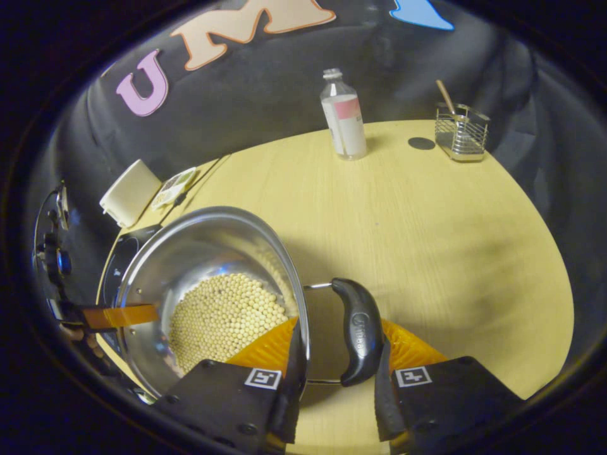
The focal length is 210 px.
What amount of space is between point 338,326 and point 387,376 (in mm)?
128

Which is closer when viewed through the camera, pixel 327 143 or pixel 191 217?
pixel 191 217

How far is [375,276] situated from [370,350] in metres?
0.127

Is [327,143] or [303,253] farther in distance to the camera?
[327,143]

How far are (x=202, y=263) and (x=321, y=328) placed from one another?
17.6 cm

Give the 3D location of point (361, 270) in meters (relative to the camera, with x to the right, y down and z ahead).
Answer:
(0.064, 0.055, 0.216)

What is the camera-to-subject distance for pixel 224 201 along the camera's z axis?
1.315ft

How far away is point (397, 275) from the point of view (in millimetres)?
196

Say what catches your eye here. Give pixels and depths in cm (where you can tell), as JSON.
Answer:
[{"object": "wire basket", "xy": [461, 133]}, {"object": "bottle", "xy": [342, 117], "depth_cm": 27.5}]

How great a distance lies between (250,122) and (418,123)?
17.13 inches

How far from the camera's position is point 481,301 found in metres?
0.136

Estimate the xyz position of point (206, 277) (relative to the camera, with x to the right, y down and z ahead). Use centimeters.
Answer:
(-13.4, 7.5, 24.6)

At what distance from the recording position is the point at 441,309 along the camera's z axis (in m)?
0.153

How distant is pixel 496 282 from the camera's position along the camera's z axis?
138 mm

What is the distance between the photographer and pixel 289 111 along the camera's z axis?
1.426 ft

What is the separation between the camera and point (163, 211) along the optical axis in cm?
48.7

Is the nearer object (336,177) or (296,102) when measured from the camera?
(336,177)

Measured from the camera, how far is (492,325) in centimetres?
11.3
